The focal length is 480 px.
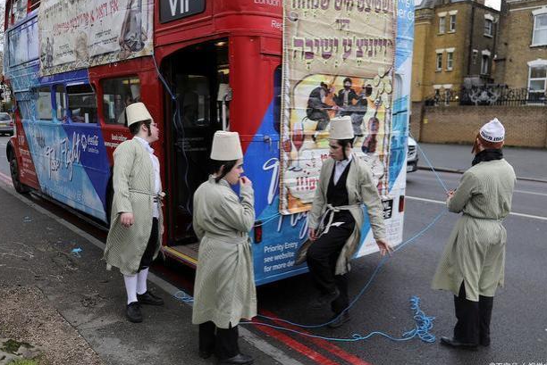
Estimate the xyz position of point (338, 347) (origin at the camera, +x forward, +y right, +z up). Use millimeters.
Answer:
(3930, 532, -1356)

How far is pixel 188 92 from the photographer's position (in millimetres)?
5820

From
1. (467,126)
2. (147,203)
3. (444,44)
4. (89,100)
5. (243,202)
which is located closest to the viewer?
(243,202)

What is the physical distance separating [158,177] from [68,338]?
5.11ft

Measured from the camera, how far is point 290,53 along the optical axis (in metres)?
4.19

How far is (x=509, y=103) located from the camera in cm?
2724

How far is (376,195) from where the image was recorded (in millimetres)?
4031

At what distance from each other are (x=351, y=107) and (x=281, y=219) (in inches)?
52.4

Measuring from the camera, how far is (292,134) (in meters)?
4.36

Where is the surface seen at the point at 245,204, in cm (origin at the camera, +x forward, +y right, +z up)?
(344, -20, -16)

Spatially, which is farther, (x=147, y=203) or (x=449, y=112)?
(x=449, y=112)

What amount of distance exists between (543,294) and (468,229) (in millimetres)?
2132

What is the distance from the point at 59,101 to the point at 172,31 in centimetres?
379

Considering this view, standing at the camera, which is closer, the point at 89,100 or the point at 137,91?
the point at 137,91

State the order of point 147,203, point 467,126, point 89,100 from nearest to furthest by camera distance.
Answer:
point 147,203 → point 89,100 → point 467,126

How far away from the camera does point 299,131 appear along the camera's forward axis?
4.41 metres

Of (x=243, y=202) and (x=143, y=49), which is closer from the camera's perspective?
(x=243, y=202)

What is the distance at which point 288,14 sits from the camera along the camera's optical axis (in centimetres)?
413

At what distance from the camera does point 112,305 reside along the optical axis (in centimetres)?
472

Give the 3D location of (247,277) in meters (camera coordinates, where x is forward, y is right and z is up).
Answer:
(3.54, -0.19, -0.70)

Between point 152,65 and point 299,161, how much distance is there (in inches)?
75.2

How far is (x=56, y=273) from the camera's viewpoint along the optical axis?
18.3 ft

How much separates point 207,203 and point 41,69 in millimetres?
6123
